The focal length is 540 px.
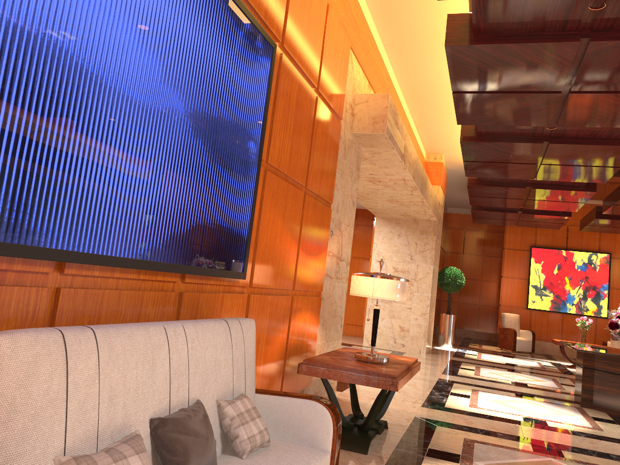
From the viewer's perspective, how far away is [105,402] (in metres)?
1.66

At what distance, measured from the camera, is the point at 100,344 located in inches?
66.5

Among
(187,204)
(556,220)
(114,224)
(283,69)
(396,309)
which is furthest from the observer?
(556,220)

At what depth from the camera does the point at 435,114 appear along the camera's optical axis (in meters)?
8.98

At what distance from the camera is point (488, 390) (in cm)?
724

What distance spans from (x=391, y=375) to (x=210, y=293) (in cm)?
151

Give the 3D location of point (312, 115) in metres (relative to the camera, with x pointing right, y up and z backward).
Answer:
(0.02, 0.75, -4.21)

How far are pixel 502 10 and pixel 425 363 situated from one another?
22.1 feet

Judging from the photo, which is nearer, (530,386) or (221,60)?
(221,60)

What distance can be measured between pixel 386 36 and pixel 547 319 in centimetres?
1102

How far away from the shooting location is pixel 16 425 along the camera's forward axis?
1.37m

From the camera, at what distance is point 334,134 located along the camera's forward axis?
4821mm

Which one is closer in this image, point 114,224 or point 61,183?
point 61,183

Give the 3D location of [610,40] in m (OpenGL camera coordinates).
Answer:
(2.34, 1.32, -4.17)

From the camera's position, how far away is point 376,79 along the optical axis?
252 inches

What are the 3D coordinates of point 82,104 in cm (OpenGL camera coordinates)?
(-77, 36, -182)

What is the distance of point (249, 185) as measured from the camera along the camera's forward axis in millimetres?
3106

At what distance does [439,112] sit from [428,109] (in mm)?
226

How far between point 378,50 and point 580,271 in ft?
35.7

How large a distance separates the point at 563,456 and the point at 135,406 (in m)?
3.96

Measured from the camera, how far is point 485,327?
17015 millimetres

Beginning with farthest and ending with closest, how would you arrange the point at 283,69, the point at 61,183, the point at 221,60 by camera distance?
the point at 283,69 → the point at 221,60 → the point at 61,183
